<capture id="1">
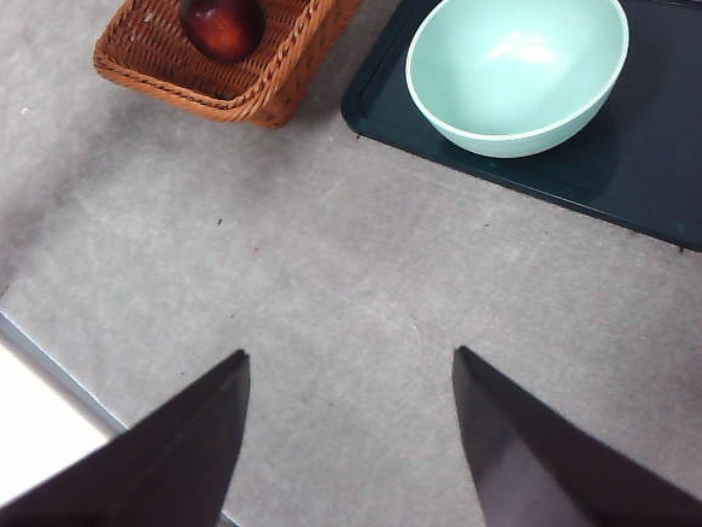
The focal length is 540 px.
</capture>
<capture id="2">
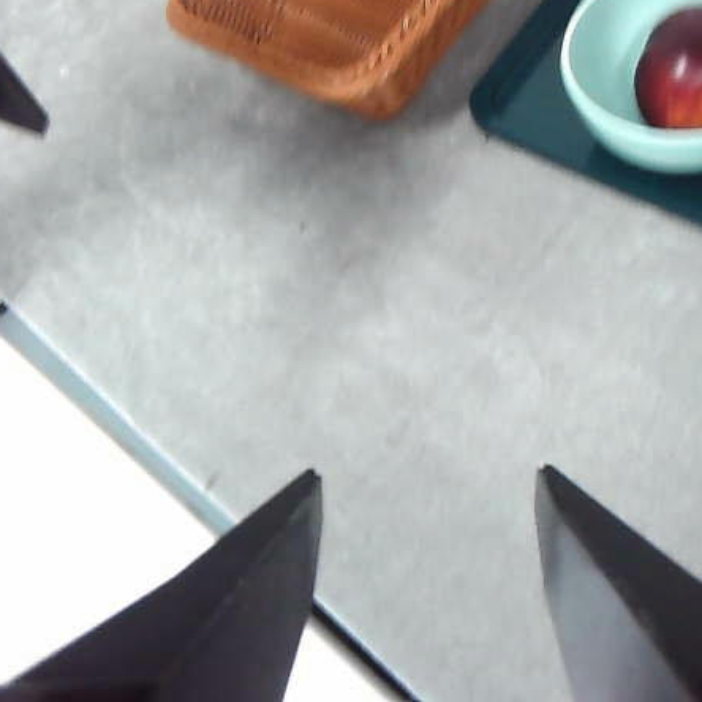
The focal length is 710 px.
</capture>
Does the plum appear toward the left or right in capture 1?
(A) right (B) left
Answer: B
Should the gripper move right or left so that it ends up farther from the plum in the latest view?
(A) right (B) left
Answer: B
